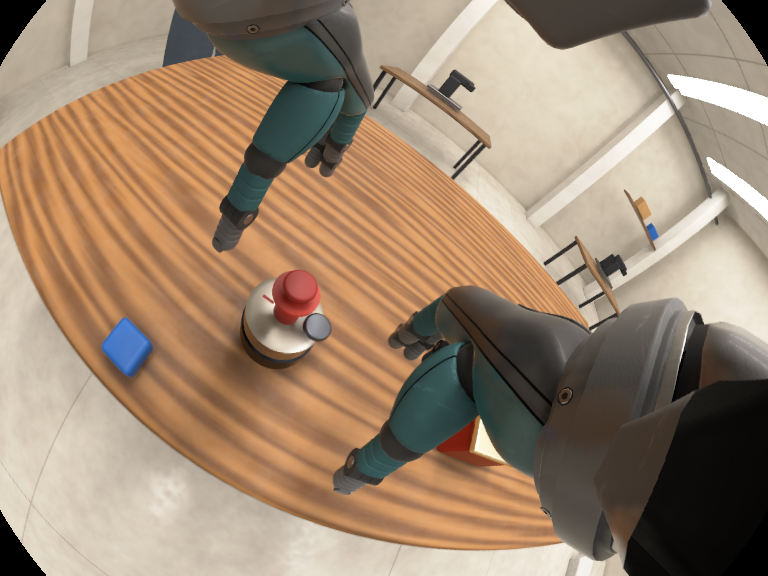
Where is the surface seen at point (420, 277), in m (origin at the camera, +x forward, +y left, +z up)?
(0.615, -0.084, 0.024)

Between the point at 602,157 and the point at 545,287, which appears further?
the point at 602,157

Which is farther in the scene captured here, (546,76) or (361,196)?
(546,76)

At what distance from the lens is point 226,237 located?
13.1cm

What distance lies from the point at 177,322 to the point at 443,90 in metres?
3.47

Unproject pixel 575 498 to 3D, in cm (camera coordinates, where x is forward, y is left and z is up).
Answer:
(2.7, -3.3, -3.6)

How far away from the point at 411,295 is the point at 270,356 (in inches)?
13.27

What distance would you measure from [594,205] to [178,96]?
6.11 metres

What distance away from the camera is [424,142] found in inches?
136.60

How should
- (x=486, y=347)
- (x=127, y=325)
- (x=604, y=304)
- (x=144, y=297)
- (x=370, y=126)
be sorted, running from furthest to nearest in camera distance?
(x=604, y=304) > (x=370, y=126) > (x=144, y=297) > (x=127, y=325) > (x=486, y=347)

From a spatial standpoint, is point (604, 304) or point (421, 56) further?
point (604, 304)

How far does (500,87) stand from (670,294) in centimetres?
510.2

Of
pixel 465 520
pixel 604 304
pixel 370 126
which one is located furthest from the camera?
pixel 604 304

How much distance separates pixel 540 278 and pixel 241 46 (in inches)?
50.26

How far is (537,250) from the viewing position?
385.2cm

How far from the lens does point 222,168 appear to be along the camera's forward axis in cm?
46.0

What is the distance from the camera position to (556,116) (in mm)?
3297

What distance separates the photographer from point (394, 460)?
99 mm

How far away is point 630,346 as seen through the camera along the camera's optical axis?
3.2cm

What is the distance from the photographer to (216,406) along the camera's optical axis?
0.28 m

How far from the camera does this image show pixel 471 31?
103.67 inches

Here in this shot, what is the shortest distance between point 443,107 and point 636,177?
170.06 inches

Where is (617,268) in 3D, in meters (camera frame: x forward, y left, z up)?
(2.896, -3.465, 0.289)
